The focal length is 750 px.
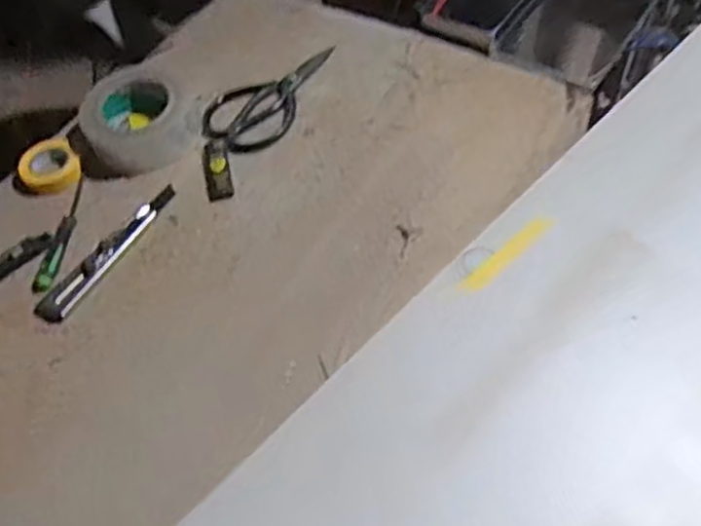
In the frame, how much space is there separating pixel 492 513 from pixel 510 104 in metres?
0.459

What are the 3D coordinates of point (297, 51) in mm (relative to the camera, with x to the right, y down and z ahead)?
(-65, -258, 907)

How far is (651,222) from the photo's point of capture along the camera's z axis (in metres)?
0.698

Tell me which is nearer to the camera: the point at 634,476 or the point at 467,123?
the point at 634,476

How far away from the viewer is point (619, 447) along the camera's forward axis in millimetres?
571

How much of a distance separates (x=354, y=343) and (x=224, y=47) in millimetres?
458

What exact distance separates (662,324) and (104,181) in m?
0.566

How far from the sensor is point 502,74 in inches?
33.63

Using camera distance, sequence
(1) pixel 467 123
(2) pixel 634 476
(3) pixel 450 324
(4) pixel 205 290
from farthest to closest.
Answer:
(1) pixel 467 123 > (4) pixel 205 290 > (3) pixel 450 324 > (2) pixel 634 476

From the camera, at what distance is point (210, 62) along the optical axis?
90.1 centimetres

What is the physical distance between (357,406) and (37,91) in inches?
79.76

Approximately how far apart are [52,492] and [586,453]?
41.5 centimetres

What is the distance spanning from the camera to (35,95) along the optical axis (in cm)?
227.2

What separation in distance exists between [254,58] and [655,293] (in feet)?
1.750

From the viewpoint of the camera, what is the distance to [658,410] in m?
0.590

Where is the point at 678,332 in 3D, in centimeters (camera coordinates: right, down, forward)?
(27.7, 5.9, 63.0)

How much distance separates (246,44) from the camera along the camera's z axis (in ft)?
3.025

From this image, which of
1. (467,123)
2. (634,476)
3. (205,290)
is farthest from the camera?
(467,123)

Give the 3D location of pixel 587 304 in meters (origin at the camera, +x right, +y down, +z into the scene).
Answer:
(0.204, 0.036, 0.640)

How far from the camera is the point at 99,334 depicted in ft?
2.206

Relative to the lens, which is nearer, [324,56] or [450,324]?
[450,324]

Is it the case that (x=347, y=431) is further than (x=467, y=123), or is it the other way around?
(x=467, y=123)

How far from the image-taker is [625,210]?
70.0cm
